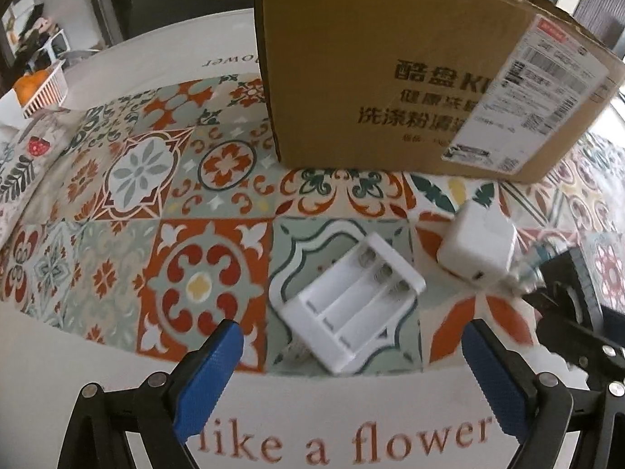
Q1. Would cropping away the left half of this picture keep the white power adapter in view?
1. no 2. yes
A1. 2

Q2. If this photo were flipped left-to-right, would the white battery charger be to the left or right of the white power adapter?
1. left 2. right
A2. 2

